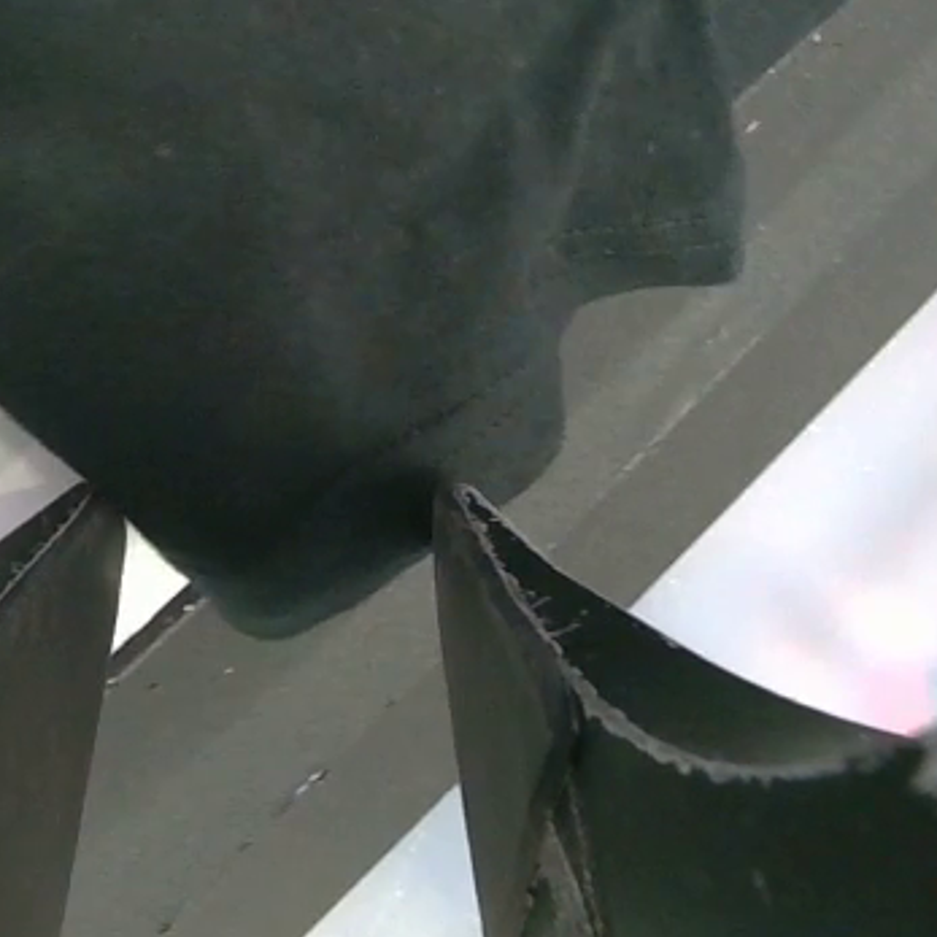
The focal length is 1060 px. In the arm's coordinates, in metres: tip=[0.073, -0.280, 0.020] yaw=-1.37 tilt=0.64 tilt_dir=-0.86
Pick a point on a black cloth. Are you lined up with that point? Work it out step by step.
Black cloth: at (238, 39)
Where the gripper would land if lowered vertically: (242, 465)
Offset right in the image: about 0.003 m
Offset up in the image: about 0.062 m
Image right, in the arm's axes = (cos(yaw), sin(yaw)) = (cos(-1.37), sin(-1.37)) = (0.199, -0.980)
Image up, in the arm's axes = (-sin(yaw), cos(yaw)) = (0.980, 0.199)
Move = offset right * image right + offset up * image up = 0.003 * (0.199, -0.980) + 0.062 * (0.980, 0.199) = (0.061, 0.009) m
Target = tip + move = (0.073, -0.280) + (0.061, 0.009) = (0.134, -0.271) m
Distance to move = sqrt(0.061^2 + 0.009^2) = 0.062 m
Lined up (within 0.02 m)? 0.062 >= 0.02, so no
